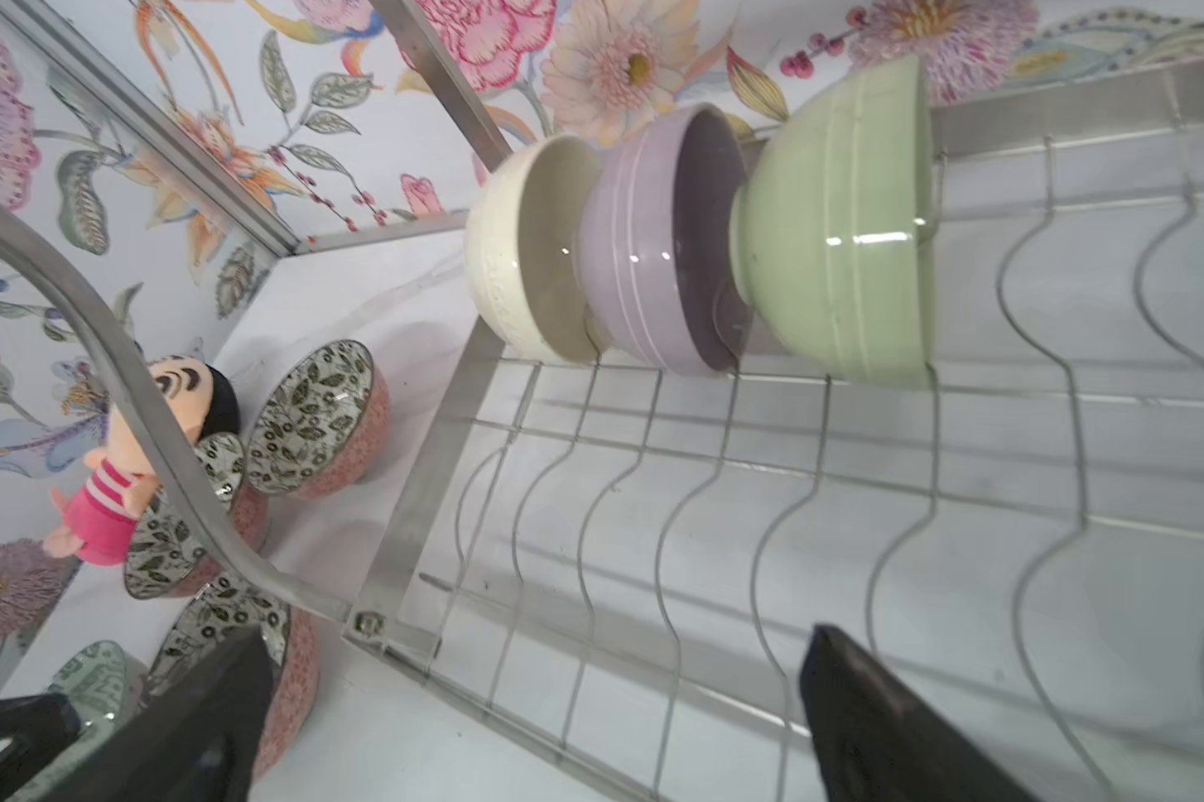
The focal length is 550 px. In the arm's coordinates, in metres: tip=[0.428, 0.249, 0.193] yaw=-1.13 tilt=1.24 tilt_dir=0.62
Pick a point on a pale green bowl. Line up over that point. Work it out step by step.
Pale green bowl: pixel (830, 225)
Where the gripper would land: (745, 767)
Offset right in the image: about 0.085 m
Offset up in the image: about 0.116 m
Image right, in the arm's axes = (cos(yaw), sin(yaw)) = (cos(-1.13), sin(-1.13)) = (0.427, -0.904)
Image up, in the arm's axes = (-sin(yaw), cos(yaw)) = (0.904, 0.427)
Move = offset right * image right + offset up * image up = 0.085 * (0.427, -0.904) + 0.116 * (0.904, 0.427) = (0.141, -0.027) m
Goal = tip + move = (0.428, 0.249) + (0.141, -0.027) = (0.569, 0.222) m
Length of the move = sqrt(0.141^2 + (-0.027)^2) = 0.144 m
Lined up before the move (within 0.02 m)? 0.144 >= 0.02, so no
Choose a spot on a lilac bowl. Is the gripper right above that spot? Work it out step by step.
Lilac bowl: pixel (671, 311)
Where the gripper would land: (745, 767)
Offset right in the image: about 0.027 m, after correcting for the viewing angle (in raw pixels, the point is left of the landing spot)
Offset up in the image: about 0.125 m
Image right, in the arm's axes = (cos(yaw), sin(yaw)) = (cos(-1.13), sin(-1.13)) = (0.427, -0.904)
Image up, in the arm's axes = (-sin(yaw), cos(yaw)) = (0.904, 0.427)
Move = offset right * image right + offset up * image up = 0.027 * (0.427, -0.904) + 0.125 * (0.904, 0.427) = (0.125, 0.029) m
Goal = tip + move = (0.428, 0.249) + (0.125, 0.029) = (0.553, 0.278) m
Length of the move = sqrt(0.125^2 + 0.029^2) = 0.128 m
Lined up (within 0.02 m)? 0.128 >= 0.02, so no
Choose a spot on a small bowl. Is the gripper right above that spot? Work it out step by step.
Small bowl: pixel (522, 228)
Where the gripper would land: (745, 767)
Offset right in the image: about -0.026 m
Offset up in the image: about 0.177 m
Image right, in the arm's axes = (cos(yaw), sin(yaw)) = (cos(-1.13), sin(-1.13)) = (0.427, -0.904)
Image up, in the arm's axes = (-sin(yaw), cos(yaw)) = (0.904, 0.427)
Move = offset right * image right + offset up * image up = -0.026 * (0.427, -0.904) + 0.177 * (0.904, 0.427) = (0.149, 0.099) m
Goal = tip + move = (0.428, 0.249) + (0.149, 0.099) = (0.577, 0.348) m
Length of the move = sqrt(0.149^2 + 0.099^2) = 0.179 m
Lined up (within 0.02 m)? 0.179 >= 0.02, so no
